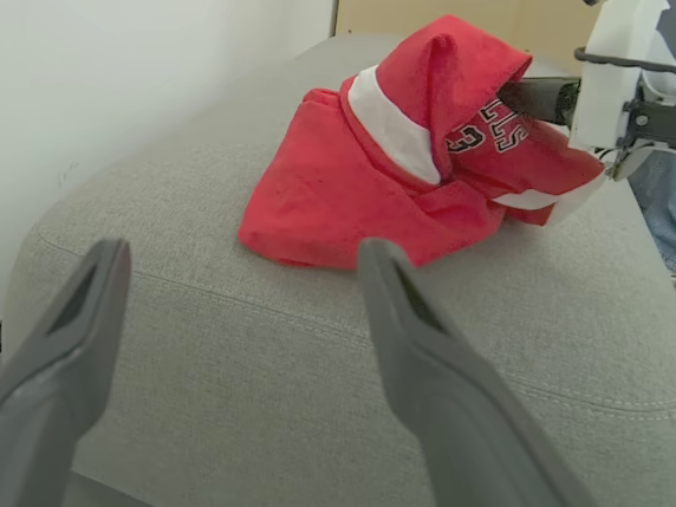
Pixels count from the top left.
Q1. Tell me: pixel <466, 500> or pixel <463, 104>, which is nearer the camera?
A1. pixel <466, 500>

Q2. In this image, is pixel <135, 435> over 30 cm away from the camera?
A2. Yes.

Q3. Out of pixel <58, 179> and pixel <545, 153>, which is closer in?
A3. pixel <545, 153>

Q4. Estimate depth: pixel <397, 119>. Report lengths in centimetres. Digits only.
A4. 40.3

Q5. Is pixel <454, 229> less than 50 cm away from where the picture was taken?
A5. Yes.

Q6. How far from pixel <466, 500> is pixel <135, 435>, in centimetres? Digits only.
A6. 46.5

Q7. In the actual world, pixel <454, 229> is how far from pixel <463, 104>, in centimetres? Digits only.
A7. 9.6

